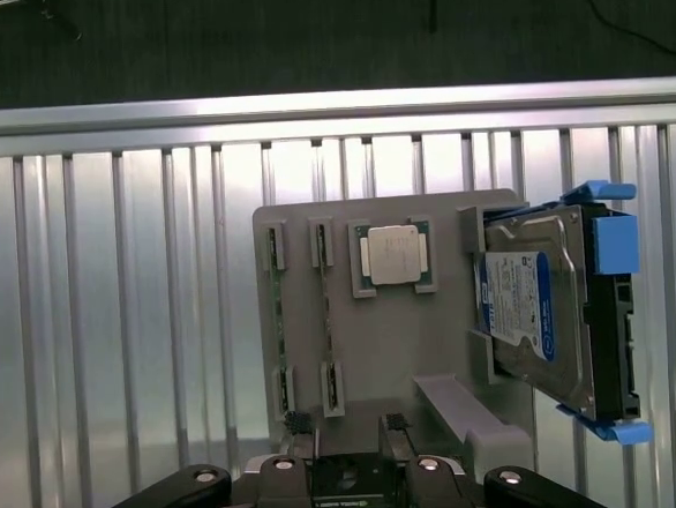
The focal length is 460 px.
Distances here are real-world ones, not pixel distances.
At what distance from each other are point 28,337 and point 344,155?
29.2cm

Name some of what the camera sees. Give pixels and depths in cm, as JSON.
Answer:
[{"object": "twin stick", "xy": [329, 338], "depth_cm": 34.9}, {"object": "CPU", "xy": [393, 256], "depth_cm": 34.1}, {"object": "drive", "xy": [533, 312], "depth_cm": 25.9}]

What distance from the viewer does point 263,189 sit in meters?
0.360

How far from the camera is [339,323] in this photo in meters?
0.352

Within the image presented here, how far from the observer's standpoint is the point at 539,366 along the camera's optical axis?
10.14 inches

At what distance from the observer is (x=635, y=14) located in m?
1.273

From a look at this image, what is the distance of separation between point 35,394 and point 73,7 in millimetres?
1233

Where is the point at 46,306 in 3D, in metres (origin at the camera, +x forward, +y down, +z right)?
(0.353, 0.042, -0.233)

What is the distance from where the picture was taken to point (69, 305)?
1.160ft

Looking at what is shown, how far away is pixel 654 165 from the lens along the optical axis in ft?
1.227

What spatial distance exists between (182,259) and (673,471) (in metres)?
0.433

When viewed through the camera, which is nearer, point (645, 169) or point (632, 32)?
point (645, 169)

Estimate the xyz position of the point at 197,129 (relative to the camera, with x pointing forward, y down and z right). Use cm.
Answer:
(35.9, -9.9, -11.2)

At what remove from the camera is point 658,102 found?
0.375 metres

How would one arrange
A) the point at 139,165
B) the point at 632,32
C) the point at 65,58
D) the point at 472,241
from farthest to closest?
1. the point at 632,32
2. the point at 65,58
3. the point at 139,165
4. the point at 472,241

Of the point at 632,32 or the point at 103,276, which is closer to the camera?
the point at 103,276

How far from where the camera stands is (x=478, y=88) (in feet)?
1.206

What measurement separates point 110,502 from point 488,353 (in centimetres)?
31.8
